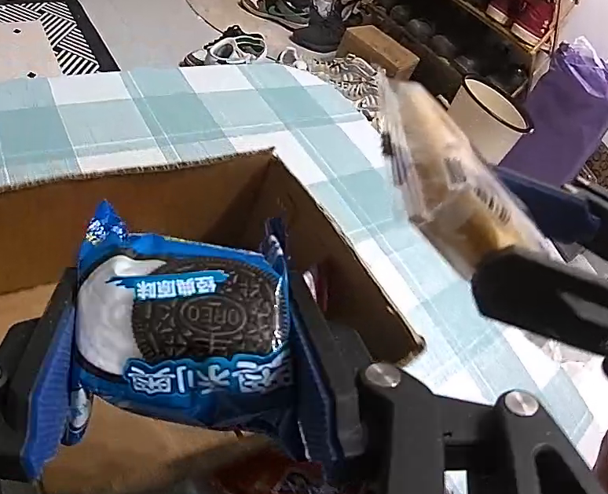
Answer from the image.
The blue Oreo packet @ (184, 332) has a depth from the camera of 10.1 cm.
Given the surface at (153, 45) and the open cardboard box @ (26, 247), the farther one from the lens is the surface at (153, 45).
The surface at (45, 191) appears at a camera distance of 23.6 cm.
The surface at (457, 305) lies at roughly 49.1 cm from the camera.
